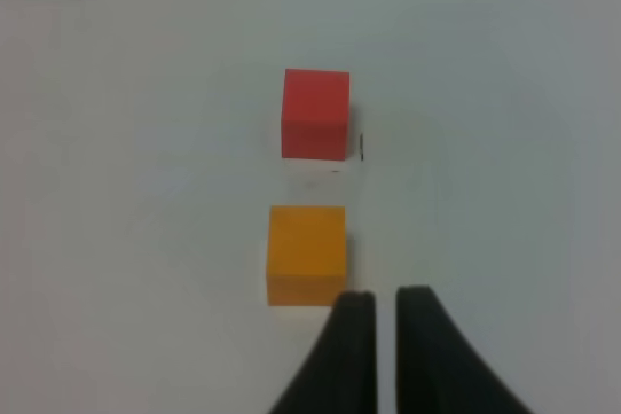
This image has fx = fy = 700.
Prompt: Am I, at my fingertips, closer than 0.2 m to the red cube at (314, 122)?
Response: no

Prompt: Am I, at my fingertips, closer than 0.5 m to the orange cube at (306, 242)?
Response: yes

